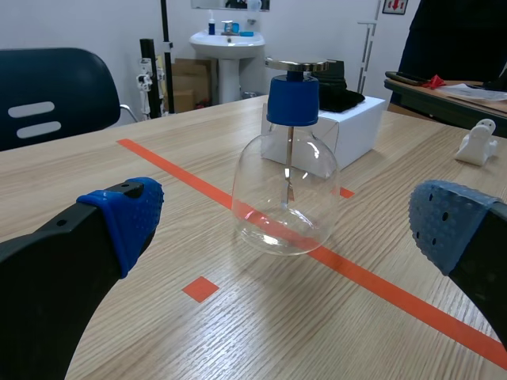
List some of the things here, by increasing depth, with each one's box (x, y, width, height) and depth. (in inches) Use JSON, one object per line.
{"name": "white box", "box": [261, 97, 126, 80], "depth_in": 15.7}
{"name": "white ghost figurine", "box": [455, 119, 42, 47], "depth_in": 17.7}
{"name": "dark blue chair", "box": [0, 48, 120, 103], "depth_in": 32.2}
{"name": "white paper", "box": [436, 84, 71, 17], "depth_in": 34.7}
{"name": "white pedestal sink", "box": [189, 31, 76, 73], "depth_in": 89.0}
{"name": "cardboard box", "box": [164, 89, 32, 24], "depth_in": 89.5}
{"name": "cardboard box", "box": [172, 63, 39, 40], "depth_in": 93.1}
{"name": "blue bottle", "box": [208, 10, 7, 25], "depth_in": 95.6}

